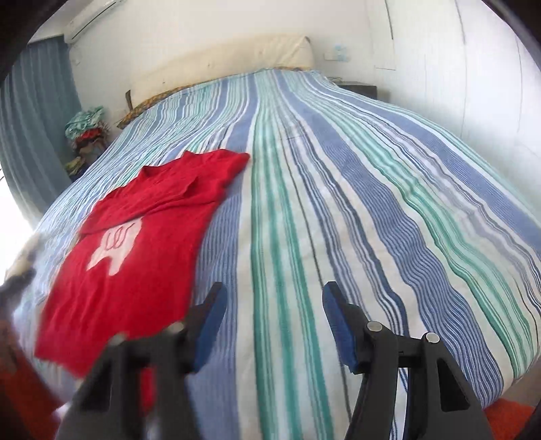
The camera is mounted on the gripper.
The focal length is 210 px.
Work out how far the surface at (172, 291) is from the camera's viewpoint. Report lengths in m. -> 0.187 metres or so.
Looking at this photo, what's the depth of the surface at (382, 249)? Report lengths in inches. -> About 7.4 inches.
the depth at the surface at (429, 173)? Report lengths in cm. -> Depth: 25.4 centimetres.
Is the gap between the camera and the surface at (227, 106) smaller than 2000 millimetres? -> yep
